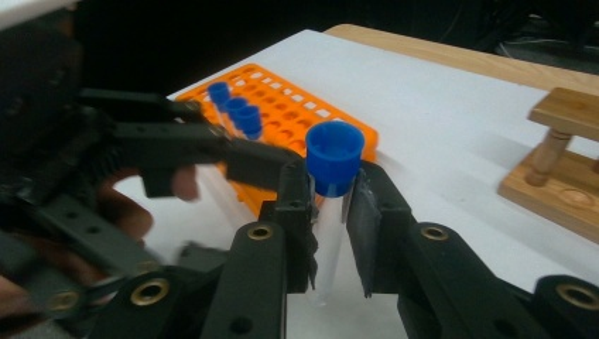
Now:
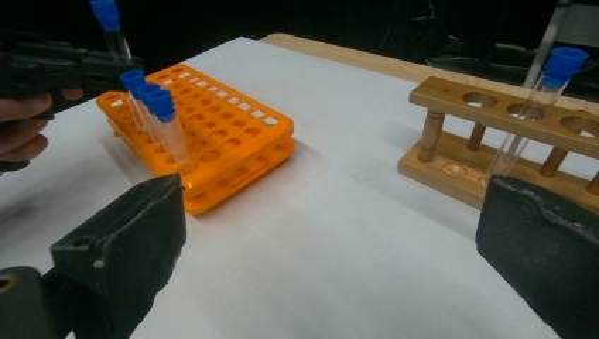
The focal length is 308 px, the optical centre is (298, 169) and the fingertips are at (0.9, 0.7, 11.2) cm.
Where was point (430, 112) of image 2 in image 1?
[553, 131]
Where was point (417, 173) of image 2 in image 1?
[525, 198]
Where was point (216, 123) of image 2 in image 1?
[295, 132]
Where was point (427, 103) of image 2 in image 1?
[553, 123]
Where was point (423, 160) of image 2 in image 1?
[532, 183]
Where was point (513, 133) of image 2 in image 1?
out of view
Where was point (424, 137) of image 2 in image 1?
[538, 158]
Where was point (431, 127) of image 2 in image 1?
[552, 149]
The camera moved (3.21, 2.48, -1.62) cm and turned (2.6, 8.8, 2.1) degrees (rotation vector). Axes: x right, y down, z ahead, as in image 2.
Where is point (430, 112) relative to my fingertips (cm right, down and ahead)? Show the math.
Same point in image 1: (553, 131)
Lens distortion: small
Corrected for the turn = (553, 131) rotated by (-2.6, -8.8, -2.1) degrees = (480, 141)
Shift in x = 480 - 430 = 50 px
Pixels from centre = 480 - 298 = 182 px
Depth = (focal length · move right - pixels from centre · move ahead) / shift = (308 · 3.21 - 182 · (-1.62)) / 50 = (988.68 - (-294.84)) / 50 = 1283.52 / 50 = 25.7 cm
Right of the camera = (x - centre x) · depth / focal length = (430 - 298) · 25.7 / 308 = 11.0 cm
Down from the camera = (y - centre y) · depth / focal length = (112 - 169) · 25.7 / 308 = -4.8 cm
From the fingertips = (right, down, depth) - fingertips = (11.0, -4.8, 25.7) - (0.9, 0.7, 11.2) = (10.1, -5.5, 14.5) cm
Between the fingers? no
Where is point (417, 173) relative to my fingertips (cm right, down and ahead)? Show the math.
Same point in image 1: (525, 198)
Lens distortion: small
Corrected for the turn = (525, 198) rotated by (-2.6, -8.8, -2.1) degrees = (461, 202)
Shift in x = 461 - 417 = 44 px
Pixels from centre = 461 - 298 = 163 px
Depth = (focal length · move right - pixels from centre · move ahead) / shift = (308 · 3.21 - 163 · (-1.62)) / 44 = (988.68 - (-264.06)) / 44 = 1252.74 / 44 = 28.5 cm
Right of the camera = (x - centre x) · depth / focal length = (417 - 298) · 28.5 / 308 = 11.0 cm
Down from the camera = (y - centre y) · depth / focal length = (173 - 169) · 28.5 / 308 = 0.4 cm
From the fingertips = (right, down, depth) - fingertips = (11.0, 0.4, 28.5) - (0.9, 0.7, 11.2) = (10.1, -0.3, 17.3) cm
Between the fingers? no
